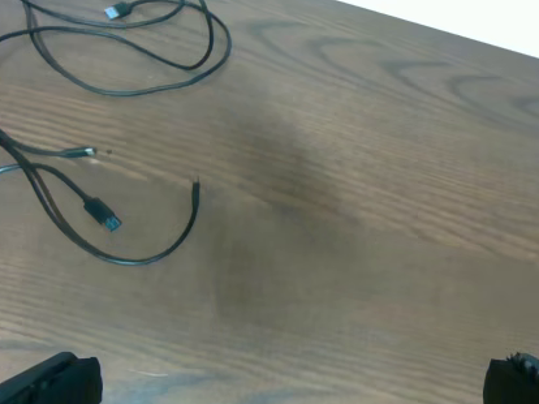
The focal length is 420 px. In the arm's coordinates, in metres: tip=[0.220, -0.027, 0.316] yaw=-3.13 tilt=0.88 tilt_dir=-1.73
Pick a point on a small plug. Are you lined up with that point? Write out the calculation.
Small plug: pixel (98, 207)
Spot straight below the gripper: (220, 400)
Gap right in the image ≈ -0.138 m
Gap up in the image ≈ 0.181 m
Image right, in the arm's axes = (cos(yaw), sin(yaw)) = (cos(-3.13), sin(-3.13)) = (-1.000, -0.012)
Image up, in the arm's axes = (-sin(yaw), cos(yaw)) = (0.012, -1.000)
Move = gap right · image right + gap up · image up = -0.138 · (-1.000, -0.012) + 0.181 · (0.012, -1.000) = (0.140, -0.179) m
New position = tip + move = (0.220, -0.027) + (0.140, -0.179) = (0.360, -0.206) m
Length of the move = √(0.140² + (-0.179)²) = 0.227 m
Lined up (within 0.02 m)? 0.227 ≥ 0.02, so no
